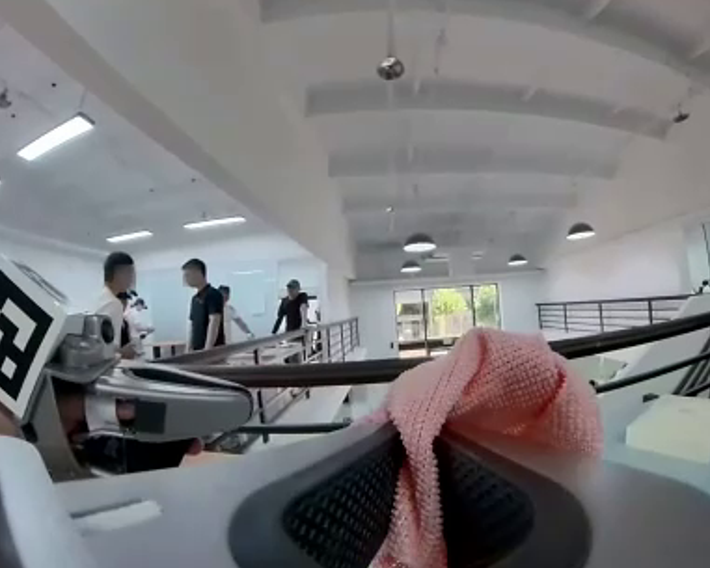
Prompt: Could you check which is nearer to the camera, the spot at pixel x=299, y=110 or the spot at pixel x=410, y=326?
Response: the spot at pixel x=299, y=110

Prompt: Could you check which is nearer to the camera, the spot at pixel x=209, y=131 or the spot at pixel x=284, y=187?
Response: the spot at pixel x=209, y=131

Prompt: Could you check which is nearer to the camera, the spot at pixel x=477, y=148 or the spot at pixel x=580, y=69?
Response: the spot at pixel x=580, y=69

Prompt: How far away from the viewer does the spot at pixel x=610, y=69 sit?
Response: 1.96 metres

